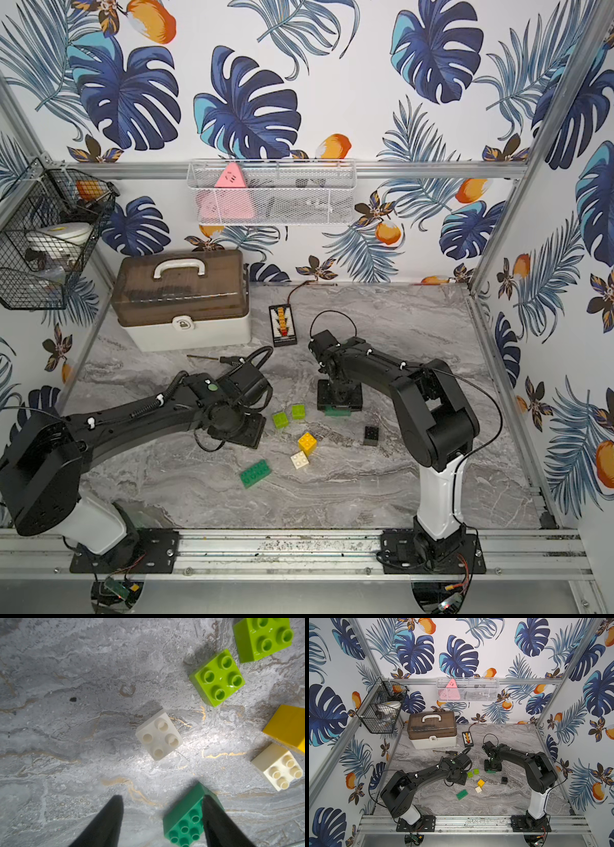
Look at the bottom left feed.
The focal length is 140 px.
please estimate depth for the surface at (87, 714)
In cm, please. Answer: approx. 13.6 centimetres
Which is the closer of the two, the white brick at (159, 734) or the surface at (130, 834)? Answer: the white brick at (159, 734)
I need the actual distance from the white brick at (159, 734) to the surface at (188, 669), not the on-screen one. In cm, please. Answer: approx. 6.2 centimetres
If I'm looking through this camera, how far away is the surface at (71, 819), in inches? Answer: approx. 6.7 inches
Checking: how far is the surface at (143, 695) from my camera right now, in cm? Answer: approx. 13.1 centimetres
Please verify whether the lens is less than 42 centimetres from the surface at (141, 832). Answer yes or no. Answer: yes
